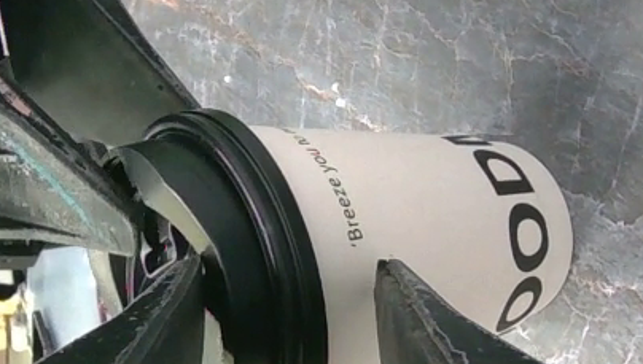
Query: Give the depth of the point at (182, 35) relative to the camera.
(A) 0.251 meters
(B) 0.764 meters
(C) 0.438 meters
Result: C
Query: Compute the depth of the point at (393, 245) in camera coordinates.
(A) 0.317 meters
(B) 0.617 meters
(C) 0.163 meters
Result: C
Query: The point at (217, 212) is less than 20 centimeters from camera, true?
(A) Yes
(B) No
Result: A
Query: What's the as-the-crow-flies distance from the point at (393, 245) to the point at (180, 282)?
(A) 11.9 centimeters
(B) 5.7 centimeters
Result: B
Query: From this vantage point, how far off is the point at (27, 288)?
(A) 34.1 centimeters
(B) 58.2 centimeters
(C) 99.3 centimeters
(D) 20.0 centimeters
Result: C
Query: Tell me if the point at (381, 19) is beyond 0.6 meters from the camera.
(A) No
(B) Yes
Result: A
